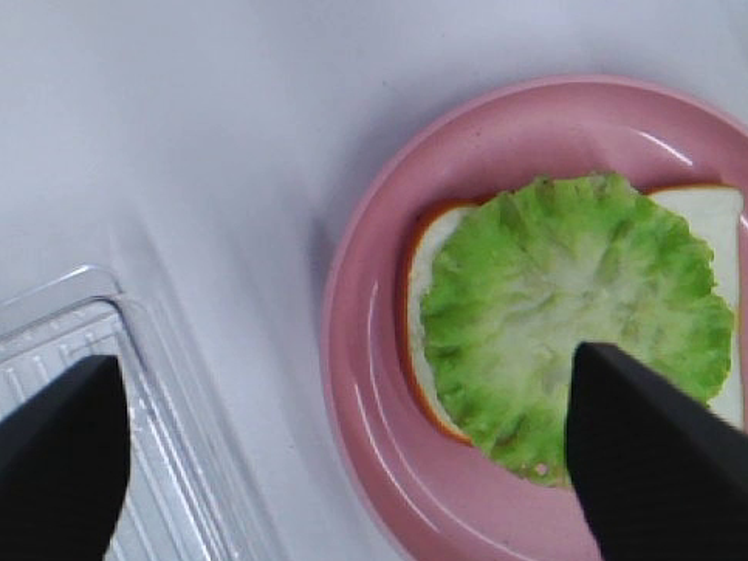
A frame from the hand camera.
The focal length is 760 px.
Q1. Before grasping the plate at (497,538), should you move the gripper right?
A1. yep

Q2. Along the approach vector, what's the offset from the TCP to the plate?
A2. 13.5 cm along the approach axis.

